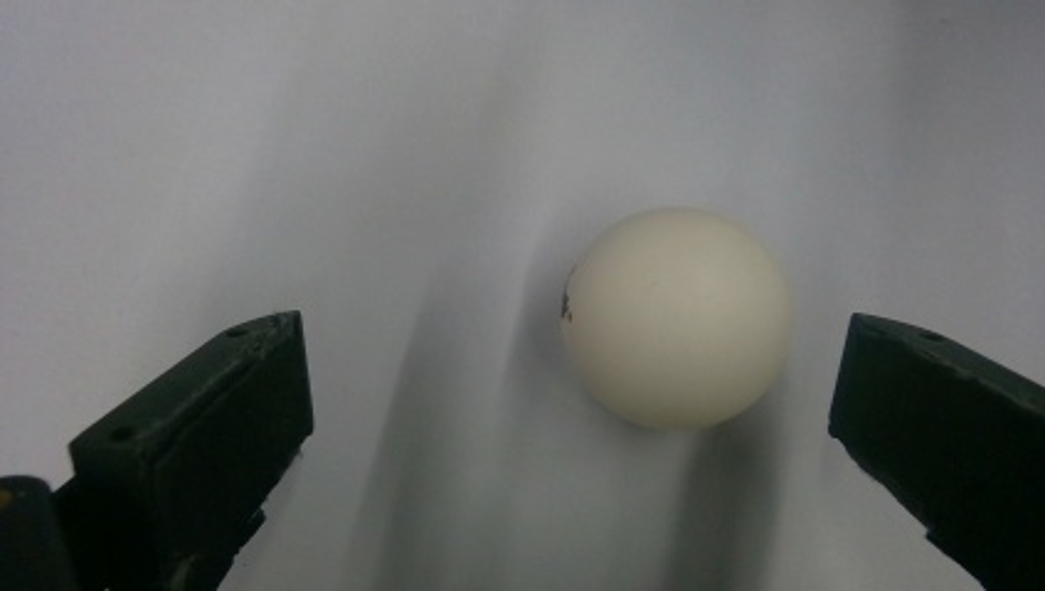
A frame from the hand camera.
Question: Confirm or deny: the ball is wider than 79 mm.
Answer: no

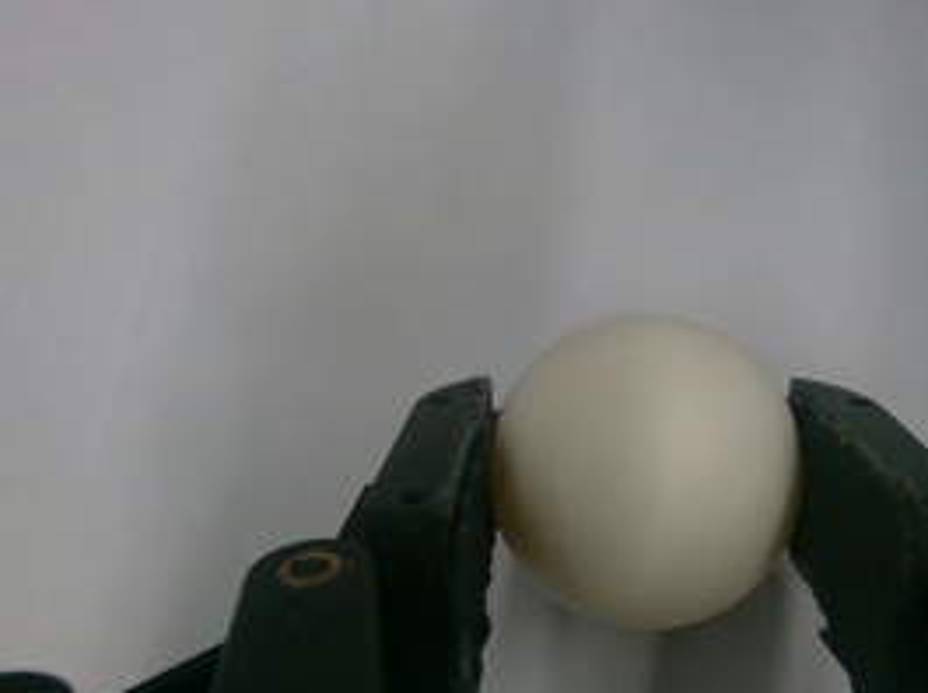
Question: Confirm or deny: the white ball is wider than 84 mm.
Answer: no

